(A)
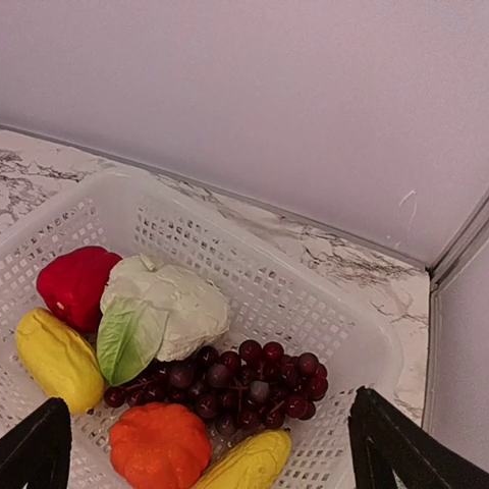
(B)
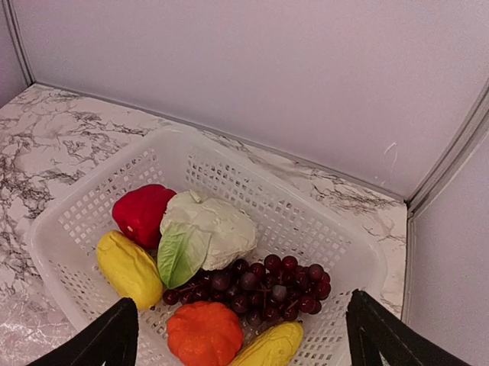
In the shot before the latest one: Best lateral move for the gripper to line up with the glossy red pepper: left.
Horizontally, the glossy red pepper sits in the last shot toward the left.
